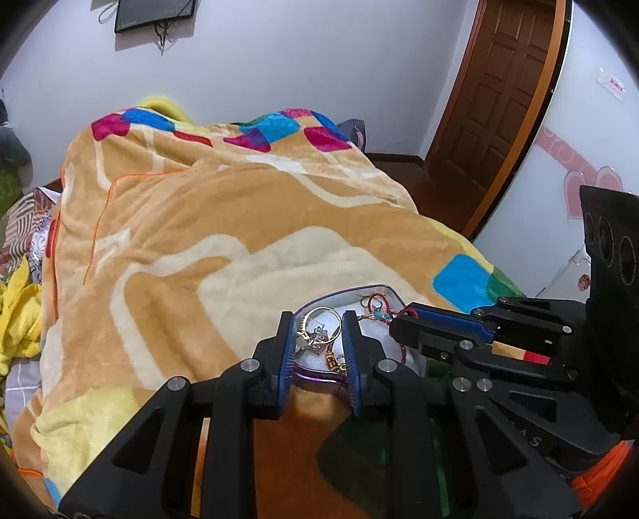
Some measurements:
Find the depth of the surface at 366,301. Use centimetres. It's 19.4 centimetres away.
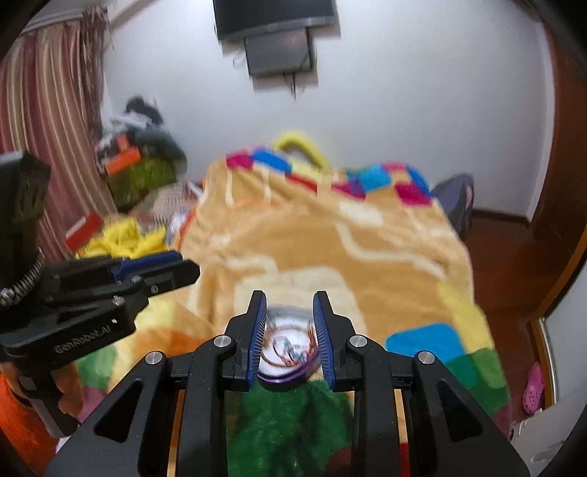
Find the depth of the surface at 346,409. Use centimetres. It's 17.1 centimetres away.
